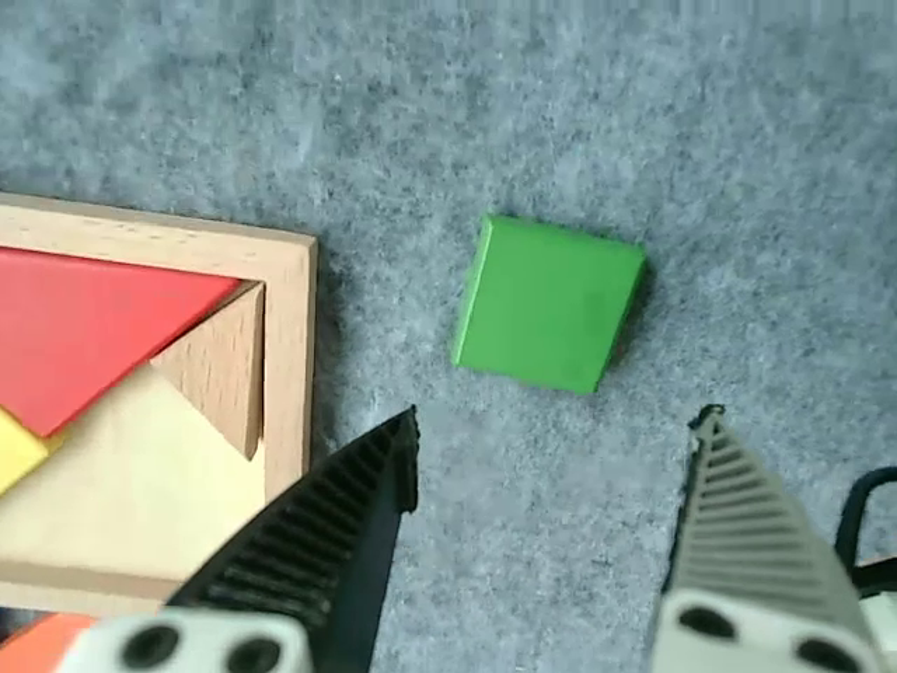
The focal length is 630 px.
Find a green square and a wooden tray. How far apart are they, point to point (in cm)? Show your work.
Green square: at (551, 302), depth: about 13.7 cm
Wooden tray: at (292, 351), depth: about 14.5 cm
Gap in the image plane: about 5.9 cm
Depth gap = 14.5 - 13.7 = 0.8 cm
Total distance = sqrt(gap in the image plane^2 + depth gap^2) = sqrt(5.9^2 + 0.8^2) = 6.0 cm
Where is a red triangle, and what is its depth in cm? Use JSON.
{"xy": [100, 328], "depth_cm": 14.2}
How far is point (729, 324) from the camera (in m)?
0.15
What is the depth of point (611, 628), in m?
0.20
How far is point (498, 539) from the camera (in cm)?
18.0
